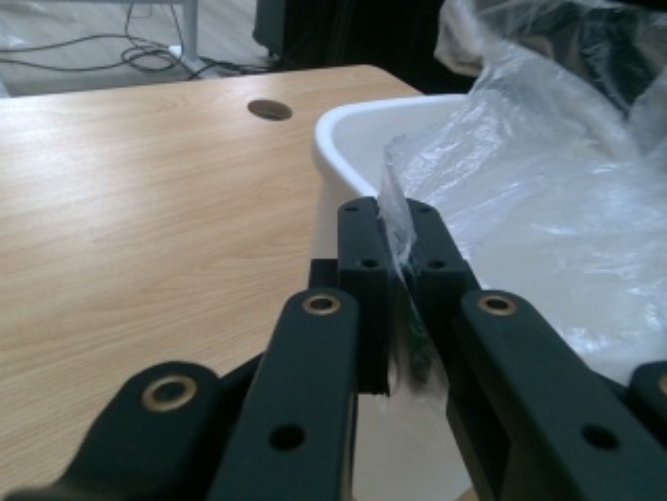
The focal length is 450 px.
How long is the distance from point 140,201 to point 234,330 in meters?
0.138

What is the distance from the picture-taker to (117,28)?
6.907 feet

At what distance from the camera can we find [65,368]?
23.4cm

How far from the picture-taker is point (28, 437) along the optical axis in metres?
0.207

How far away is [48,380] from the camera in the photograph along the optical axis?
228 mm

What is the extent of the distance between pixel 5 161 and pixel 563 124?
0.375 meters

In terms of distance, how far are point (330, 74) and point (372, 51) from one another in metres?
1.030

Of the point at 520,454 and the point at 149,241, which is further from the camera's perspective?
the point at 149,241

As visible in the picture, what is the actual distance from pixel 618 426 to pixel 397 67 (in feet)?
5.338

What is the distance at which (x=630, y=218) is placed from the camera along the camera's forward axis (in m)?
0.146

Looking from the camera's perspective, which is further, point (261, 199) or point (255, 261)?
point (261, 199)

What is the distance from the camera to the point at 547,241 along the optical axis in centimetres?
13.9

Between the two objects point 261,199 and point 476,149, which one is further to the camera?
point 261,199

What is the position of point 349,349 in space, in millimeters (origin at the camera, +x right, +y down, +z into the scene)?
(2, 14, 65)

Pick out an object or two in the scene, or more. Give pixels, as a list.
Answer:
- clear bag (538, 209)

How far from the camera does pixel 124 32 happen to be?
207.2cm

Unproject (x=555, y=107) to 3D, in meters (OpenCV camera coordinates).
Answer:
(0.086, -0.055, 0.170)

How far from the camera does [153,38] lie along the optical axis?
205.7 cm
